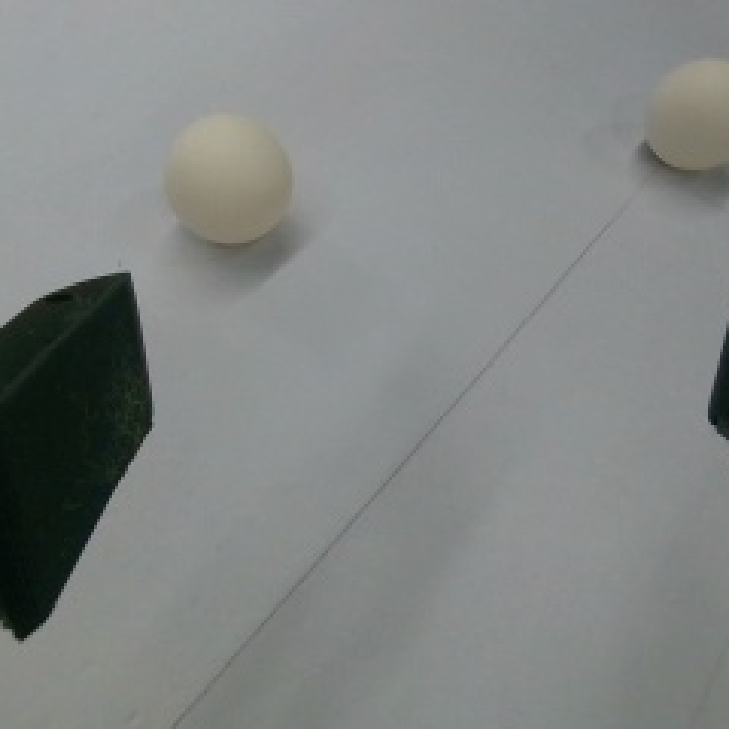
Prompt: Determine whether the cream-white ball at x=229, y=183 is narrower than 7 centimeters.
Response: Yes.

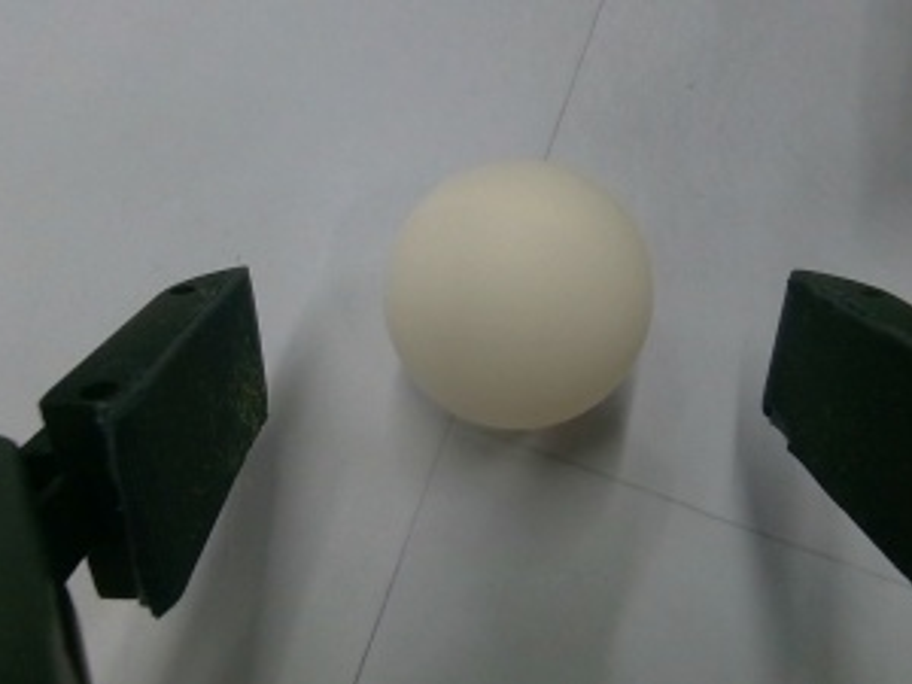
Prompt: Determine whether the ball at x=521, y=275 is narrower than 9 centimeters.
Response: Yes.

